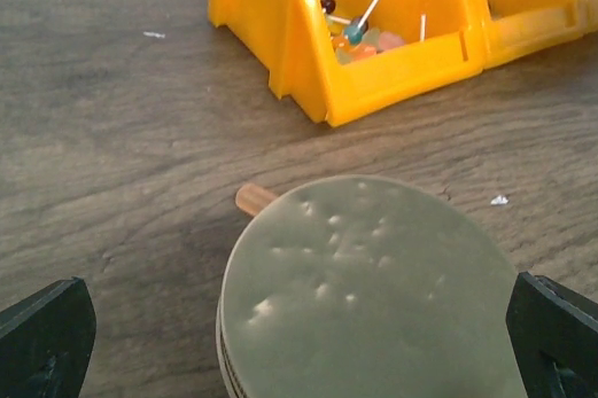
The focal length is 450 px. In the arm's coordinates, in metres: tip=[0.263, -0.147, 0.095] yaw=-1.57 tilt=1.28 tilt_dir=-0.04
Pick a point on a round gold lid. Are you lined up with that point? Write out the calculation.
Round gold lid: pixel (369, 298)
Where the gripper would land if it went straight down: (292, 337)
Gap right in the picture ~ 0.019 m
Gap up in the picture ~ 0.011 m
Picture right, in the arm's axes = (cos(yaw), sin(yaw)) = (cos(-1.57), sin(-1.57)) = (0.001, -1.000)
Picture up, in the arm's axes = (-sin(yaw), cos(yaw)) = (1.000, 0.001)
Move = gap right * picture right + gap up * picture up = 0.019 * (0.001, -1.000) + 0.011 * (1.000, 0.001) = (0.011, -0.019) m
Target = tip + move = (0.263, -0.147) + (0.011, -0.019) = (0.274, -0.166) m
Distance to move = sqrt(0.011**2 + (-0.019)**2) = 0.022 m
Lined up (within 0.02 m)? 0.022 >= 0.02, so no
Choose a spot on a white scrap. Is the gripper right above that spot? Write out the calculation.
White scrap: pixel (498, 199)
Where the gripper would land if it went straight down: (292, 337)
Gap right in the picture ~ 0.119 m
Gap up in the picture ~ 0.111 m
Picture right, in the arm's axes = (cos(yaw), sin(yaw)) = (cos(-1.57), sin(-1.57)) = (0.001, -1.000)
Picture up, in the arm's axes = (-sin(yaw), cos(yaw)) = (1.000, 0.001)
Move = gap right * picture right + gap up * picture up = 0.119 * (0.001, -1.000) + 0.111 * (1.000, 0.001) = (0.111, -0.119) m
Target = tip + move = (0.263, -0.147) + (0.111, -0.119) = (0.374, -0.266) m
Distance to move = sqrt(0.111**2 + (-0.119)**2) = 0.163 m
Lined up (within 0.02 m)? 0.163 >= 0.02, so no
